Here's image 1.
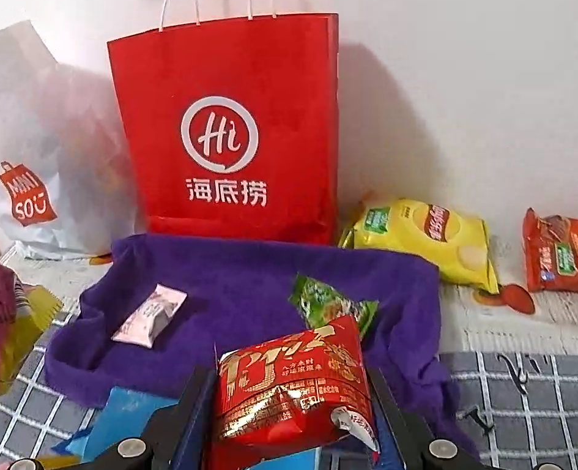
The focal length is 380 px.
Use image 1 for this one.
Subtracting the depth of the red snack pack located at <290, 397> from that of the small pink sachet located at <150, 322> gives 9 inches.
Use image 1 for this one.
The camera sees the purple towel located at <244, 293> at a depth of 15 inches.
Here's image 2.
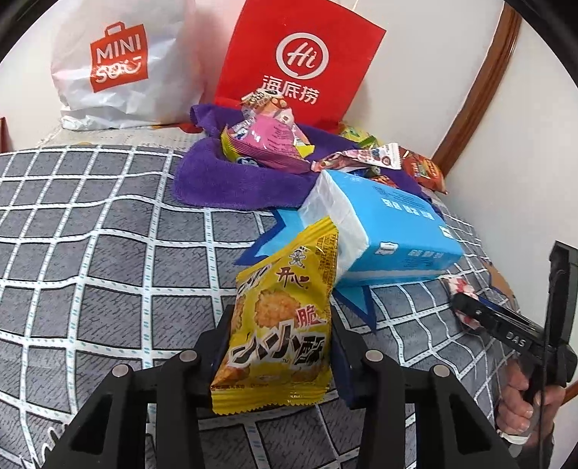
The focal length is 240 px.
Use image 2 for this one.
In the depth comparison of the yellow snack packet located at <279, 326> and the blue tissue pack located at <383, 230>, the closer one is the yellow snack packet.
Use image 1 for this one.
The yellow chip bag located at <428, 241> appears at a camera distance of 16 inches.
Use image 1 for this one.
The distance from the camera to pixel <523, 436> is 9 inches.
